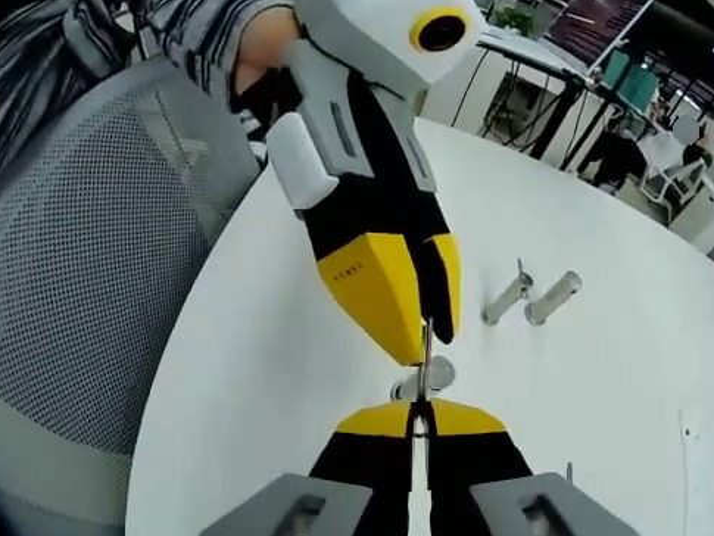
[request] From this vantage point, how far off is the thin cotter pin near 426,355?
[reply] It's roughly 11 centimetres from the lens.
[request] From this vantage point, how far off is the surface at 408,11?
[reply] It's roughly 9 centimetres from the lens.
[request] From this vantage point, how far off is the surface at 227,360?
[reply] It's roughly 21 centimetres from the lens.
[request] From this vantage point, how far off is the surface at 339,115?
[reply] It's roughly 11 centimetres from the lens.
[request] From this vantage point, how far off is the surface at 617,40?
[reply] It's roughly 28 centimetres from the lens.
